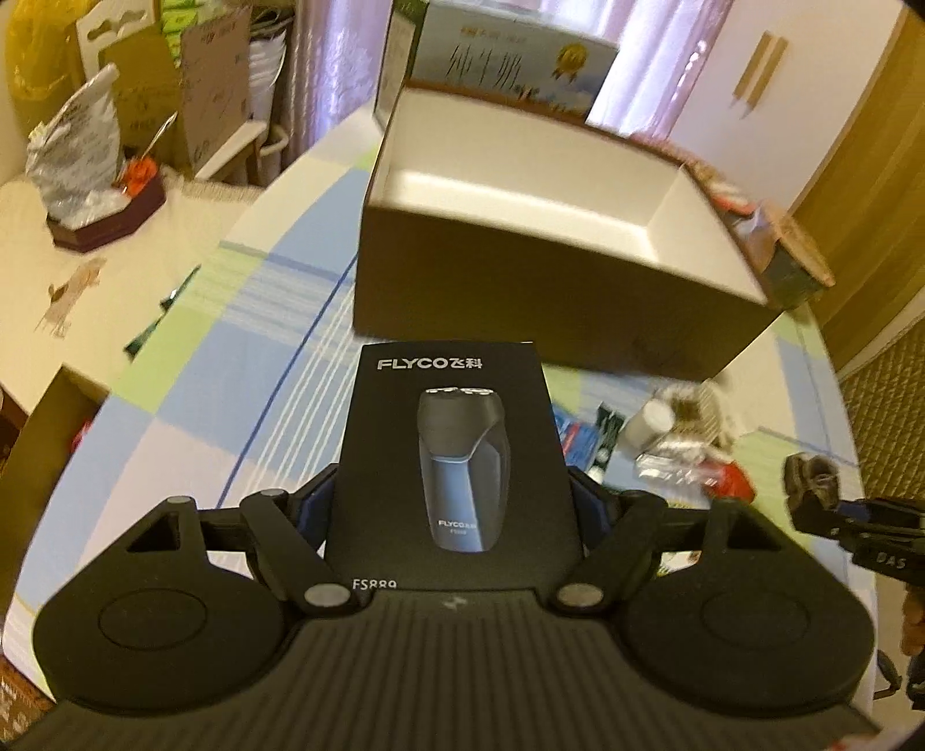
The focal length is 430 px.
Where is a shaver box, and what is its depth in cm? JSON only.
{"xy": [451, 491], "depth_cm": 10.9}
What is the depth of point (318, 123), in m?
1.376
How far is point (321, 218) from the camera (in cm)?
38.7
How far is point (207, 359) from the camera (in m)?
0.278
